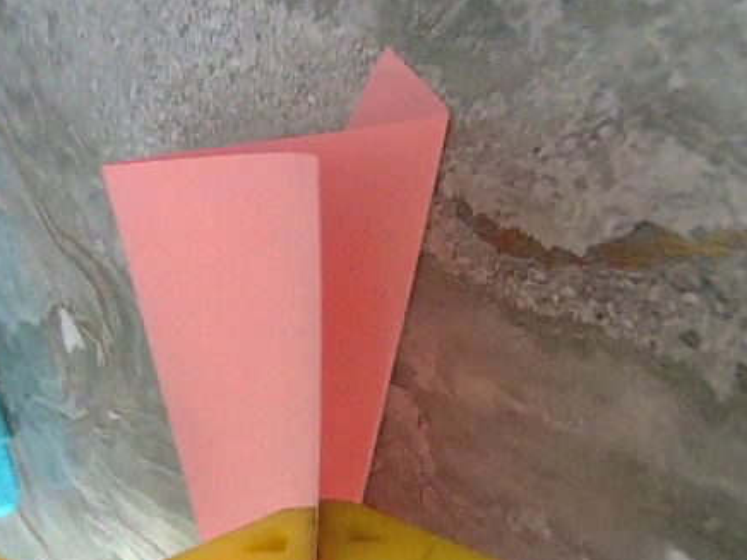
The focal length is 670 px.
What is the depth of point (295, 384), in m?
0.136
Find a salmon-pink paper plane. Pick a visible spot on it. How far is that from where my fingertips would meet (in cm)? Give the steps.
Where the fingertips would meet: at (318, 538), depth ≈ 9.3 cm
Salmon-pink paper plane: at (271, 250), depth ≈ 13.0 cm
Ahead = object depth - fingertip depth = 13.0 - 9.3 = 3.7 cm
Right of the fingertips ≈ -0.9 cm
Down from the fingertips ≈ -4.2 cm
Distance = √(ahead² + right² + down²) = √(3.7² + (-0.9)² + (-4.2)²) = 5.7 cm
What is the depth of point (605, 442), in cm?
8.9
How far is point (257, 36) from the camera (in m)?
0.124
